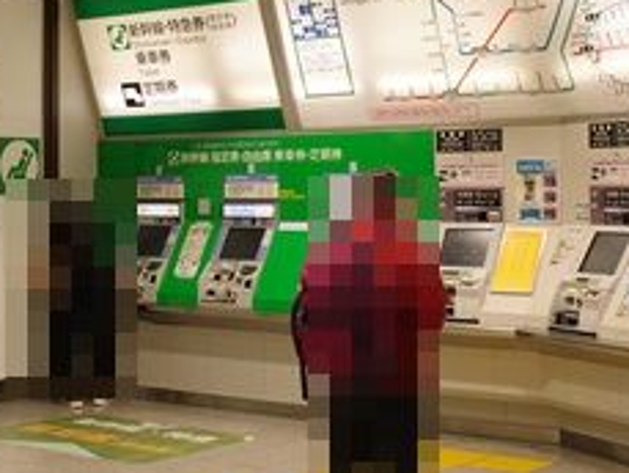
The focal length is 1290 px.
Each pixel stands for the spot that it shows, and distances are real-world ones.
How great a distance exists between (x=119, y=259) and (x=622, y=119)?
13.8 feet

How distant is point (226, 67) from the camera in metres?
10.3

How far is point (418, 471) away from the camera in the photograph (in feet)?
17.7

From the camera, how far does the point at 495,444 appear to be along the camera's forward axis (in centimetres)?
884

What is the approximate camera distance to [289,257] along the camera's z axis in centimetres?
994

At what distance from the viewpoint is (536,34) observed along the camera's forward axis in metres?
8.74

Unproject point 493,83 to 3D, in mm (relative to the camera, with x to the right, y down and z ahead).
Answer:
(1213, -1056, 9037)

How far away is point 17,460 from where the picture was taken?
796cm

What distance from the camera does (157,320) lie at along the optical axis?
10.4 meters

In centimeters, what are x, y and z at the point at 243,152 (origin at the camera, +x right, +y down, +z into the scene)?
(-58, -68, 1043)

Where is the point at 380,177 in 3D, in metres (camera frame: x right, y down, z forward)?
(0.25, -0.23, 5.12)

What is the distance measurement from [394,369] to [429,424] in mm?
415

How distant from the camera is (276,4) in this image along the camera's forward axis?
987cm

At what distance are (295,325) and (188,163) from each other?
208 inches

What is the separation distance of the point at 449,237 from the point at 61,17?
13.2 ft

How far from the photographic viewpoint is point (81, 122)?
36.5ft

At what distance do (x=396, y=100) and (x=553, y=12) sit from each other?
4.68 feet

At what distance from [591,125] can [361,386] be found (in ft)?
13.2
